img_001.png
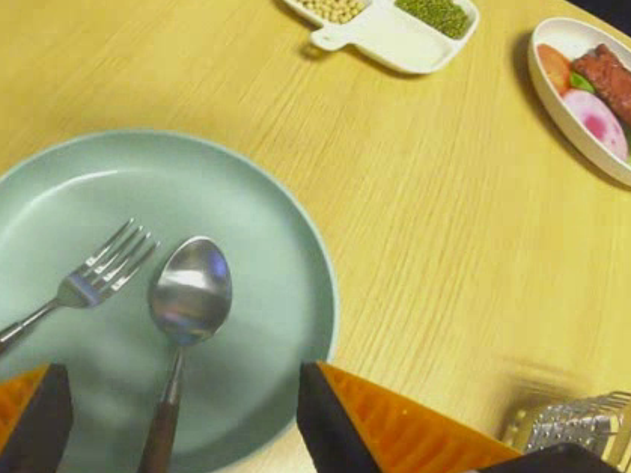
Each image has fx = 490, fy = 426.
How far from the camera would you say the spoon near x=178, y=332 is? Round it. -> 23 centimetres
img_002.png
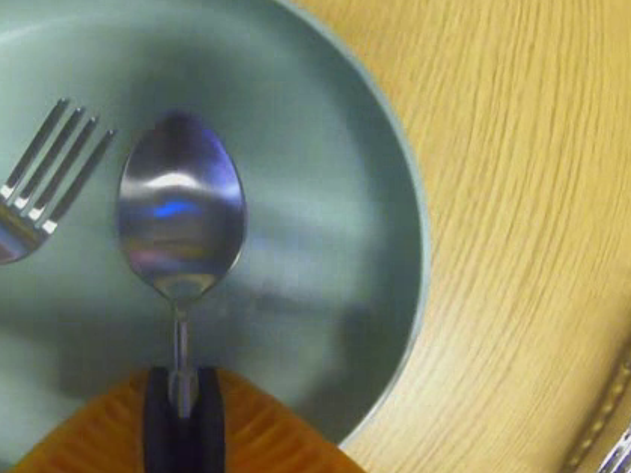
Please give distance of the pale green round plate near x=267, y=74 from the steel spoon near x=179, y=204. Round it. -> 6 centimetres
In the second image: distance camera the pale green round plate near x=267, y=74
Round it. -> 15 centimetres
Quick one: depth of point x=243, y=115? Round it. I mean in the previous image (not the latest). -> 31 centimetres
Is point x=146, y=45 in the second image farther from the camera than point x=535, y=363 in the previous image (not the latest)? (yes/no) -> no
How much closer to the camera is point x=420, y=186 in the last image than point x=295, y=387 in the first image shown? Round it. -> 8 centimetres
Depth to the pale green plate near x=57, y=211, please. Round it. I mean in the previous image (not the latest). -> 25 centimetres
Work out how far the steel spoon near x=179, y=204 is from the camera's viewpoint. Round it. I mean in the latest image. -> 15 centimetres
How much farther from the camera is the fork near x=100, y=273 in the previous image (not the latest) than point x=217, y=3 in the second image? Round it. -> 10 centimetres
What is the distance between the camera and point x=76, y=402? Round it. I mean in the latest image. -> 15 centimetres
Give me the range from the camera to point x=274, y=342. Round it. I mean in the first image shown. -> 25 centimetres
